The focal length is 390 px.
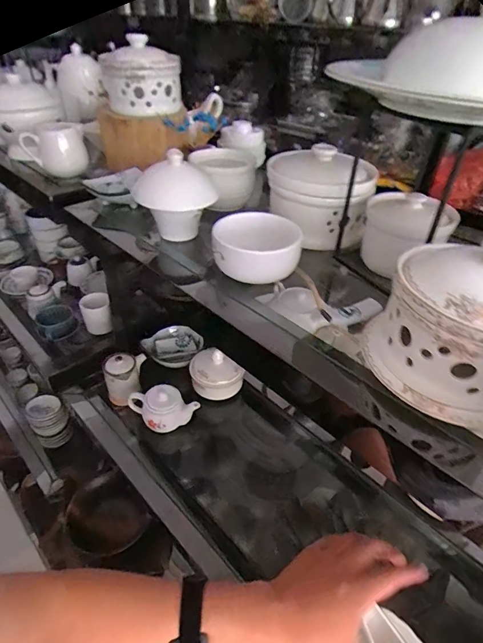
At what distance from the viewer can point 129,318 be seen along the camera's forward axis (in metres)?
0.912

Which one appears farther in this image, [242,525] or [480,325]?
[242,525]

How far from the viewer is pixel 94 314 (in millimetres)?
878

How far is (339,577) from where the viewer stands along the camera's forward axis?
1.276ft

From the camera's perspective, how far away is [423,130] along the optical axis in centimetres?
148.2

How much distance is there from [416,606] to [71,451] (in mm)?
903

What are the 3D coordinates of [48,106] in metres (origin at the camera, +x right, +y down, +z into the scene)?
(-0.373, -0.418, 0.750)

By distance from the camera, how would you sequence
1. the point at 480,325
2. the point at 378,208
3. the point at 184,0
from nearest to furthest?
the point at 480,325, the point at 378,208, the point at 184,0

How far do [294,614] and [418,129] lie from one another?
1671mm

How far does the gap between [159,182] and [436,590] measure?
89.4 centimetres

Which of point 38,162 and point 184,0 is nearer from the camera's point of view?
point 38,162

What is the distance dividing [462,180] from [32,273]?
4.589 ft

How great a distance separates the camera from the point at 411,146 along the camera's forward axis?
1515mm

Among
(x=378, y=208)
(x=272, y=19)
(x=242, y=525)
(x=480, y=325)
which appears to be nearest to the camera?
(x=480, y=325)

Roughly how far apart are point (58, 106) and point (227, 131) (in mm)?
369

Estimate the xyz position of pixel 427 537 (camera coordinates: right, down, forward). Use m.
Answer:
(0.304, 0.354, 0.633)

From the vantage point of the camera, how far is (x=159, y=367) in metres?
0.772

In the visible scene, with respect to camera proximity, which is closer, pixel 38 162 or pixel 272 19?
pixel 38 162

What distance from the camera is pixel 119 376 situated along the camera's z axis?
70.5 cm

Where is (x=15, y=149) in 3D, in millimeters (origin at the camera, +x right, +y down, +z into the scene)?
(-475, -361, 812)

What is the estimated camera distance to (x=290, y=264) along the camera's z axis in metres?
0.427

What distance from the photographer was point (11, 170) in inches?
35.89

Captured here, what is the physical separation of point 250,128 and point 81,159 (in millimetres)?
363
